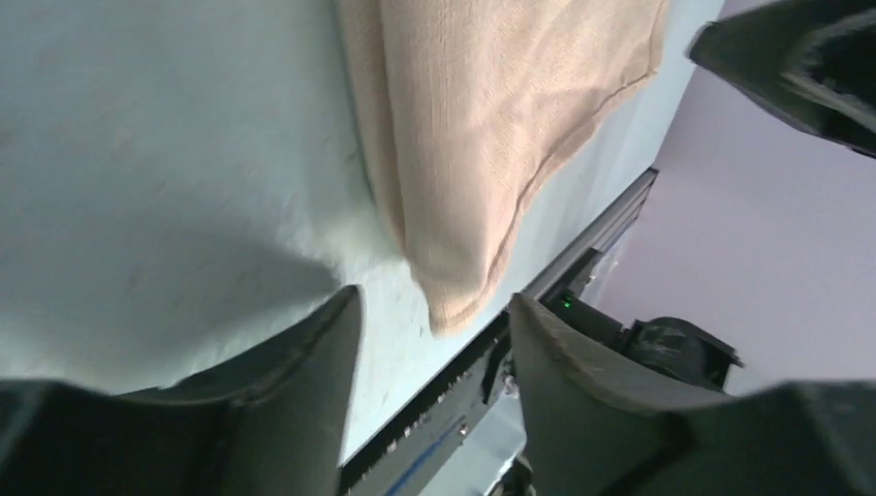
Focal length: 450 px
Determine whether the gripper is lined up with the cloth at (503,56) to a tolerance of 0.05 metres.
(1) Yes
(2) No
(2)
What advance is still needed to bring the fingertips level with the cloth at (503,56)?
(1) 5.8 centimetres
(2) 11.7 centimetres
(1)
